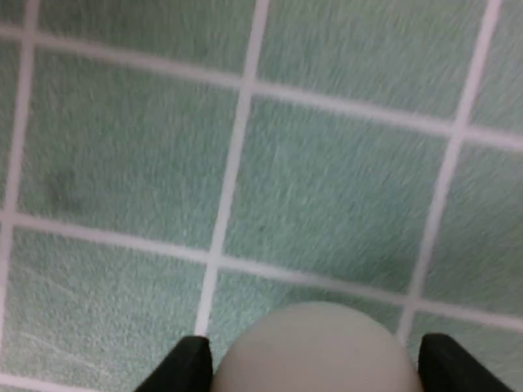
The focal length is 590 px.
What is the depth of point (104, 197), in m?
0.136
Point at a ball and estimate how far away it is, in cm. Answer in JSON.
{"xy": [317, 391], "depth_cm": 10.3}
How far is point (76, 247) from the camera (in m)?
0.138
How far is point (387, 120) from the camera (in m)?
0.132
